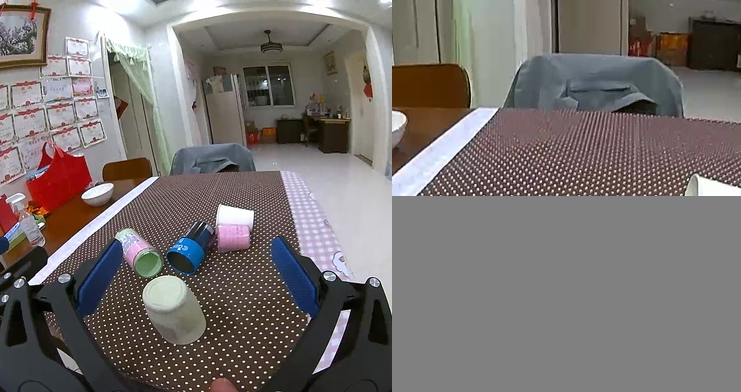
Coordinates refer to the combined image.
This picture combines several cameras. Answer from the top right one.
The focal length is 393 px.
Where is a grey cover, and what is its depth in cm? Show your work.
Pixel: (593, 84)
Endpoints: (512, 79), (681, 88)
Span in the image = sqrt((681 - 512)**2 + (88 - 79)**2) = 169 px
True span ~ 49.8 cm
Depth = focal length * true span / span in the image = 393 * 49.8 / 169 = 115.8 cm
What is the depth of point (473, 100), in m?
2.62
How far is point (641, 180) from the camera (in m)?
0.61
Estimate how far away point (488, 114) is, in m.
0.92
